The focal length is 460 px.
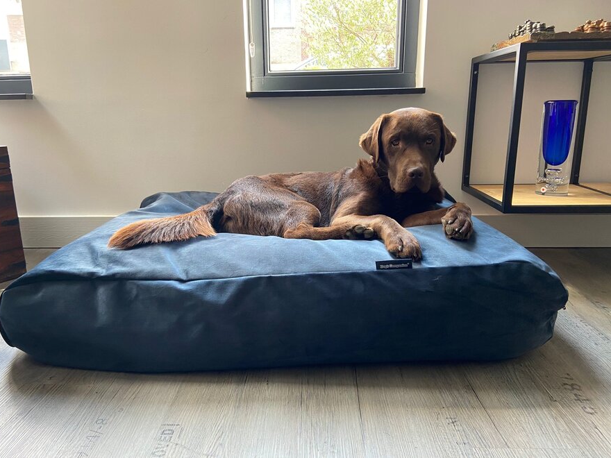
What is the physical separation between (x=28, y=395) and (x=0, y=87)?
2.39 m

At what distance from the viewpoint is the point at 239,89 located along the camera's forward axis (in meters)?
2.71

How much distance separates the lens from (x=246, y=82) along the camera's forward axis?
2713mm

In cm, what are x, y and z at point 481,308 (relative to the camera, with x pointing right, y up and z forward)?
(56, -25, 146)

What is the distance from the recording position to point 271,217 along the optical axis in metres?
2.03

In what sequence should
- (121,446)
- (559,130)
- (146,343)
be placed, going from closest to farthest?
(121,446) → (146,343) → (559,130)

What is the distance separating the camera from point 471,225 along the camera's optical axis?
5.68 feet

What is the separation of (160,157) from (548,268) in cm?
221

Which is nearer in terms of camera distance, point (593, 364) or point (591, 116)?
point (593, 364)

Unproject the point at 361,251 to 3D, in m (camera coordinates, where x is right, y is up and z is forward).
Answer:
(0.19, -0.08, 1.59)

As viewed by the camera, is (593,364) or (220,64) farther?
(220,64)

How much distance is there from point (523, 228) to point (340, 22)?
168 centimetres

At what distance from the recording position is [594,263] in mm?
2522

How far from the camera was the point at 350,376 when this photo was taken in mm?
1483

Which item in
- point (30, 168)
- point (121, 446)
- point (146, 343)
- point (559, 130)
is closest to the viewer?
point (121, 446)

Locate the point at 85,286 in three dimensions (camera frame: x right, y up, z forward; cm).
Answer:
(-72, -19, 149)

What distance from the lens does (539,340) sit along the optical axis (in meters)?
1.53

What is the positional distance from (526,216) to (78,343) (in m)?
2.50

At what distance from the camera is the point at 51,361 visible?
5.06 feet

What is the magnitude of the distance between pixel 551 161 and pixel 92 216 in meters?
2.71

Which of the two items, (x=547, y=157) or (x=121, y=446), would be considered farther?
(x=547, y=157)

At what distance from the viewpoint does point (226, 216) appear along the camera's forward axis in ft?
6.86

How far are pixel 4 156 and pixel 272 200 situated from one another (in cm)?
139
